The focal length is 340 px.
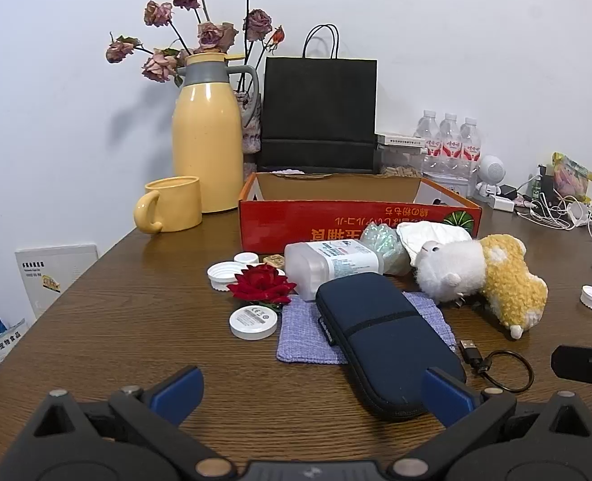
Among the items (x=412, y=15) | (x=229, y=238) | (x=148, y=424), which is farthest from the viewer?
(x=412, y=15)

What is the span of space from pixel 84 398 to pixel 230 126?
1.693ft

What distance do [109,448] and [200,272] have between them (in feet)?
1.092

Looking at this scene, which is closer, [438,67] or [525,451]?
[525,451]

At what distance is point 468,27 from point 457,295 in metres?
0.847

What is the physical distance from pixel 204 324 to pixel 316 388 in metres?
0.121

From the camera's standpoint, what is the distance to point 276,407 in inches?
7.63

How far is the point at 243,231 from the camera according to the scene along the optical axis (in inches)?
16.15

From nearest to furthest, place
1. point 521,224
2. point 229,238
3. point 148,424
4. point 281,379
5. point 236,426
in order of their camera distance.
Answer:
point 148,424, point 236,426, point 281,379, point 229,238, point 521,224

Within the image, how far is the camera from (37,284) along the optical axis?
3.185 feet

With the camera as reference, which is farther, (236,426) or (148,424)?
(236,426)

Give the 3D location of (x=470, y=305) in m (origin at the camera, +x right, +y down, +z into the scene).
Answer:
(0.179, 0.062, 0.306)

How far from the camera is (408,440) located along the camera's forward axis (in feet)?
0.536

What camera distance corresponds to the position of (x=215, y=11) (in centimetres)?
70.9

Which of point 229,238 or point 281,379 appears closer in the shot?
point 281,379

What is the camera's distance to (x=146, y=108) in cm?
80.3

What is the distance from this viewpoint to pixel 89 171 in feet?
2.807

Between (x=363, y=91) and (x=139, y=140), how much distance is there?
59.7 centimetres

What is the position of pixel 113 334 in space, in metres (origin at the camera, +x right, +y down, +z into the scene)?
(-0.167, 0.079, 0.263)

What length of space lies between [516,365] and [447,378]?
0.552 feet

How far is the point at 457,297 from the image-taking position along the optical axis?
0.292 metres

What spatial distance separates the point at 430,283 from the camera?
0.938 feet

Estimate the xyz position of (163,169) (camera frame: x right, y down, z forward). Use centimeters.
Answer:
(-36.4, -20.4, 86.1)
